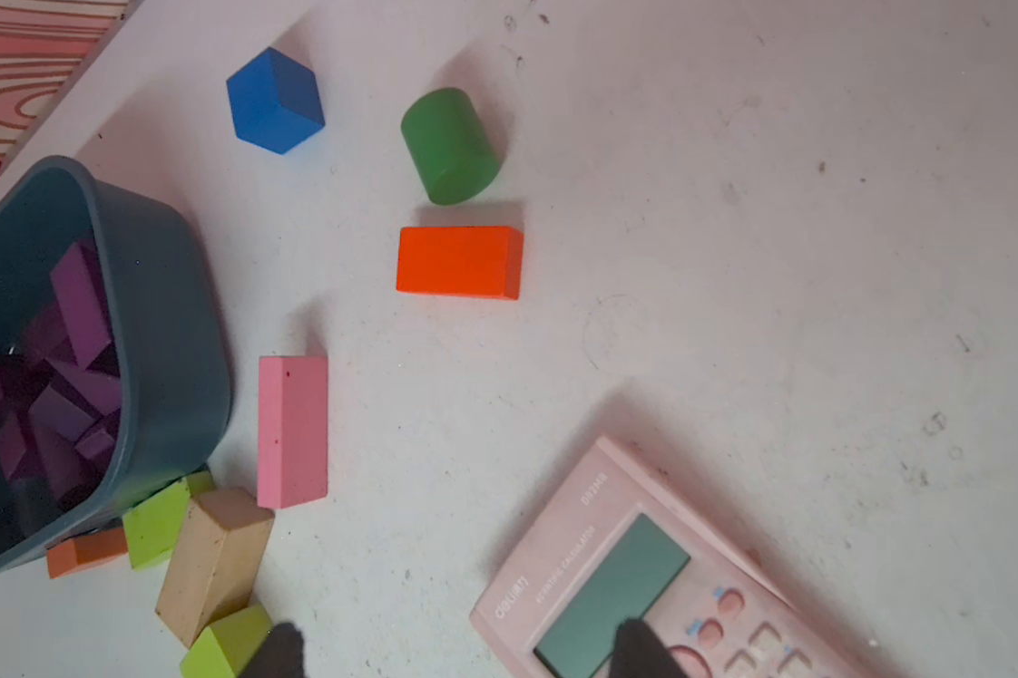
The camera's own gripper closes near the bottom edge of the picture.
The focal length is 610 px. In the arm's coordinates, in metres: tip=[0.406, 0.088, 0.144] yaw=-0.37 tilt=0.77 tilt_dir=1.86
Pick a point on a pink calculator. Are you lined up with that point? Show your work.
Pink calculator: at (614, 557)
Where the gripper would land if lowered straight down: (644, 525)
Gap right in the picture ≈ -0.010 m
Gap up in the picture ≈ -0.010 m
Picture right, in the arm's axes = (cos(yaw), sin(yaw)) = (cos(-0.37), sin(-0.37)) = (0.932, -0.362)
Picture up, in the arm's axes = (-sin(yaw), cos(yaw)) = (0.362, 0.932)
Move = gap right × picture right + gap up × picture up = -0.010 × (0.932, -0.362) + (-0.010) × (0.362, 0.932) = (-0.013, -0.006) m
New position = tip + move = (0.406, 0.088) + (-0.013, -0.006) = (0.393, 0.082) m
Length of the move = √((-0.013)² + (-0.006)²) = 0.014 m
Lined up (within 0.02 m)? 0.014 < 0.02, so yes
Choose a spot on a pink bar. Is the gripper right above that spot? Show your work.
Pink bar: at (294, 376)
Where the gripper would land if lowered straight down: (644, 525)
Gap right in the picture ≈ -0.149 m
Gap up in the picture ≈ 0.044 m
Picture right, in the arm's axes = (cos(yaw), sin(yaw)) = (cos(-0.37), sin(-0.37)) = (0.932, -0.362)
Picture up, in the arm's axes = (-sin(yaw), cos(yaw)) = (0.362, 0.932)
Move = gap right × picture right + gap up × picture up = -0.149 × (0.932, -0.362) + 0.044 × (0.362, 0.932) = (-0.123, 0.095) m
New position = tip + move = (0.406, 0.088) + (-0.123, 0.095) = (0.283, 0.183) m
Length of the move = √((-0.123)² + 0.095²) = 0.155 m
Lined up (within 0.02 m)? 0.155 ≥ 0.02, so no
